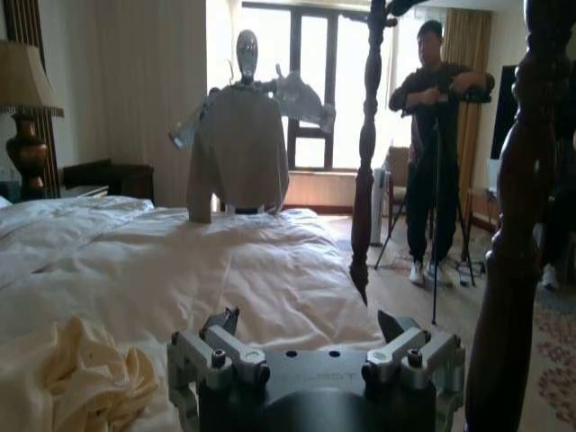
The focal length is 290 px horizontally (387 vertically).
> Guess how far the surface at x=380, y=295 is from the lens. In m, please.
2.24
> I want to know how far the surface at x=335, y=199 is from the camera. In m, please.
4.64
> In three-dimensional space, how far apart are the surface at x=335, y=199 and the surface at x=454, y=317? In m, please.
2.76
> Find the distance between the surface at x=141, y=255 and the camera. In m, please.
1.08
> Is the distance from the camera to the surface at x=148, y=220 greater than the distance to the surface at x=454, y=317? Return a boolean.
False
